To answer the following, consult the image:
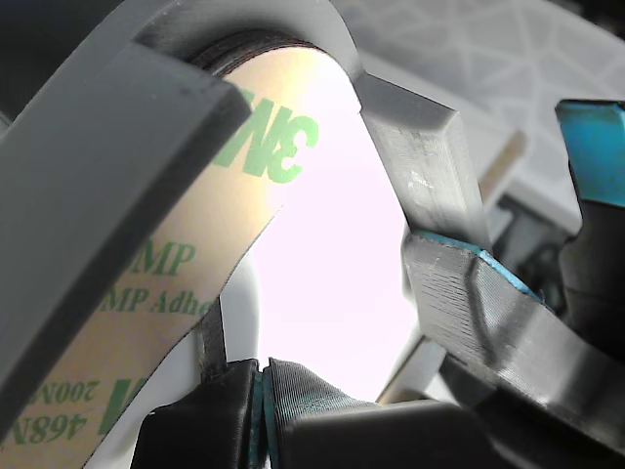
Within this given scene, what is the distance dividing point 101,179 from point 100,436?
51 millimetres

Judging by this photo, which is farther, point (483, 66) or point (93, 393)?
point (483, 66)

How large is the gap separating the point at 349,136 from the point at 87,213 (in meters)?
0.060

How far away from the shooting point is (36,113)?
0.263ft

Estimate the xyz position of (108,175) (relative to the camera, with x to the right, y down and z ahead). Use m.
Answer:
(-0.024, -0.008, 0.072)

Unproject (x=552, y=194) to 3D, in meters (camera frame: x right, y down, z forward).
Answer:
(0.691, -0.166, 1.932)

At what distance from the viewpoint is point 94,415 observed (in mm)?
99

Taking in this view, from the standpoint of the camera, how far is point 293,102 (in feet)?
0.333

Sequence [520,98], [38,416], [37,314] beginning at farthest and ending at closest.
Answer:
[520,98]
[38,416]
[37,314]

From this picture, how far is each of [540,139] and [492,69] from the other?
0.268 m

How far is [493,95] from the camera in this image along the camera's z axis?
6.521ft

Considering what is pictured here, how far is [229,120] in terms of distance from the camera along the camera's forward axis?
7.2 centimetres

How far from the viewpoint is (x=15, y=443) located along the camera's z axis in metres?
0.086

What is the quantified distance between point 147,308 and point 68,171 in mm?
30

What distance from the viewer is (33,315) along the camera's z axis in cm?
6.8

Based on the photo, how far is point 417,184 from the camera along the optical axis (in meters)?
0.134

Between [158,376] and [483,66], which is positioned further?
[483,66]

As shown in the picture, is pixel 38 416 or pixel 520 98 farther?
pixel 520 98

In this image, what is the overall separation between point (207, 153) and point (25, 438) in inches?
2.08

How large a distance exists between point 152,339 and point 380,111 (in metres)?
0.056

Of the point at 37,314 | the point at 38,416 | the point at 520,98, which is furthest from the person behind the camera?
the point at 520,98

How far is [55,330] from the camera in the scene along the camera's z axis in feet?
0.225

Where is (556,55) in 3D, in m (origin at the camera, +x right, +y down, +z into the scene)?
(0.764, -0.641, 2.005)
